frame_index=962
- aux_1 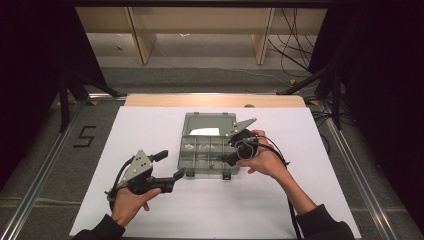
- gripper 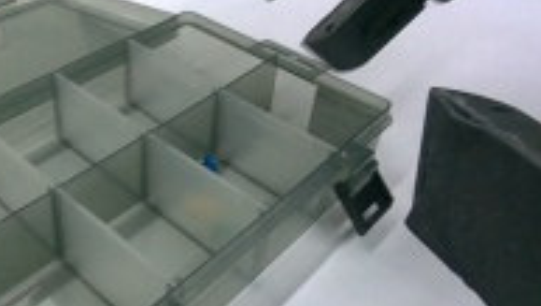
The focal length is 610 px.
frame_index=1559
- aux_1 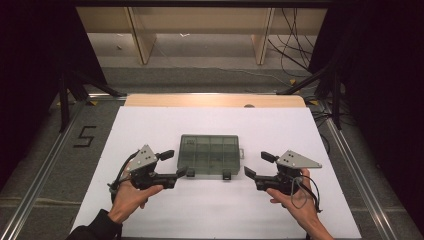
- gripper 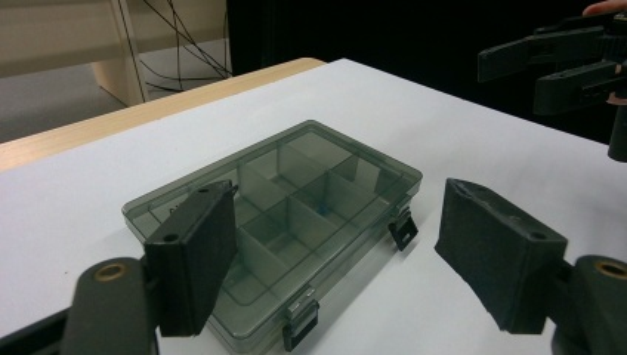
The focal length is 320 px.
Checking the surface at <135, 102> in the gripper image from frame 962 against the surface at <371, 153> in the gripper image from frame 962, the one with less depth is the surface at <371, 153> in the gripper image from frame 962.
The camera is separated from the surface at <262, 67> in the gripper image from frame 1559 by 1.508 meters.
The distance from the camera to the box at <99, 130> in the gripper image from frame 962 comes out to 0.277 meters.
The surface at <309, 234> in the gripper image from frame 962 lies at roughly 0.286 meters from the camera.
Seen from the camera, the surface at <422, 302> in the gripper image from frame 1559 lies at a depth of 0.235 meters.
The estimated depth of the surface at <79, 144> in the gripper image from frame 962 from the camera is 0.294 meters.
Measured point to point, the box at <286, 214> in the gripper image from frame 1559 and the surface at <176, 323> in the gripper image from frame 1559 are 0.191 meters apart.
